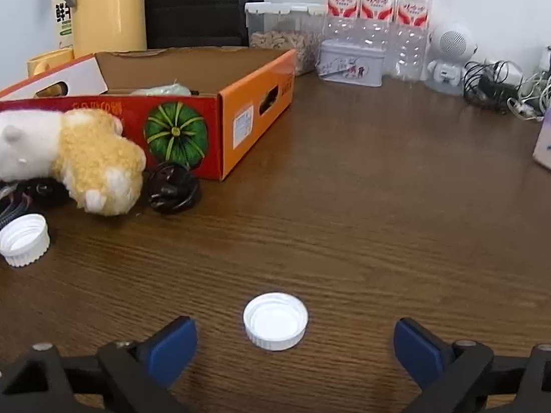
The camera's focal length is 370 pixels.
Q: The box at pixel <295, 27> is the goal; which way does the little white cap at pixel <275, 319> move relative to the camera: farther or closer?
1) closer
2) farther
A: 2
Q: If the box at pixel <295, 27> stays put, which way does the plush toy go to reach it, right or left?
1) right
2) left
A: 1
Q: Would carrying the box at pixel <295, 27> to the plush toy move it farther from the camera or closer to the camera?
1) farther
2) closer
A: 2
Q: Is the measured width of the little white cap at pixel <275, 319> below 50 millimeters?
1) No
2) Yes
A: 2
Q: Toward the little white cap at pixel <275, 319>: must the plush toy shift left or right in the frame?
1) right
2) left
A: 1
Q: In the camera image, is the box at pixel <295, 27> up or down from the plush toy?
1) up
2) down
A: 1
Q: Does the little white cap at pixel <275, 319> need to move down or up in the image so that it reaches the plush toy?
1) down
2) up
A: 2
